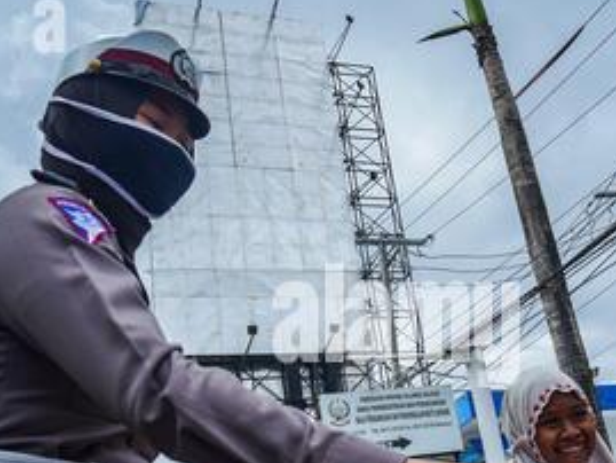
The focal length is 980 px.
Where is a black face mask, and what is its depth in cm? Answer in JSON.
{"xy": [120, 154], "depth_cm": 119.0}
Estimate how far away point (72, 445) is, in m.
1.050
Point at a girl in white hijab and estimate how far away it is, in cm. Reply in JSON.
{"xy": [575, 457], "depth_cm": 160.3}
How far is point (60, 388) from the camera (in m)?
1.039
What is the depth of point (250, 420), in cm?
93.5
